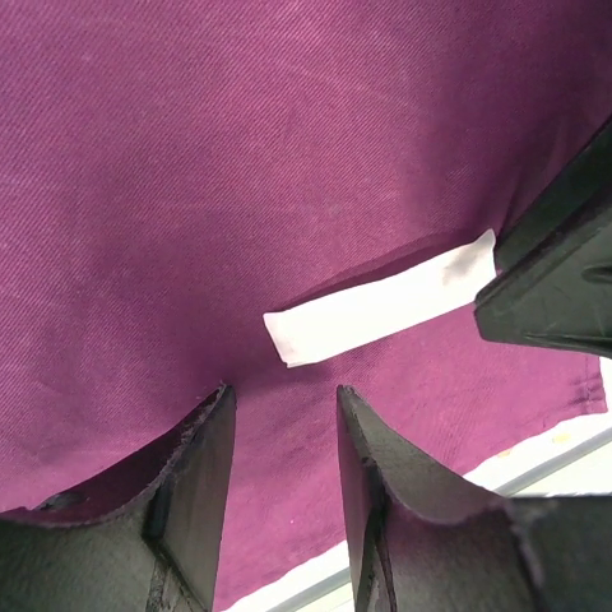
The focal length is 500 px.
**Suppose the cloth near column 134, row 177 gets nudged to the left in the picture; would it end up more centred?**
no

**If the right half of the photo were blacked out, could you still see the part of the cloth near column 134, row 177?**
yes

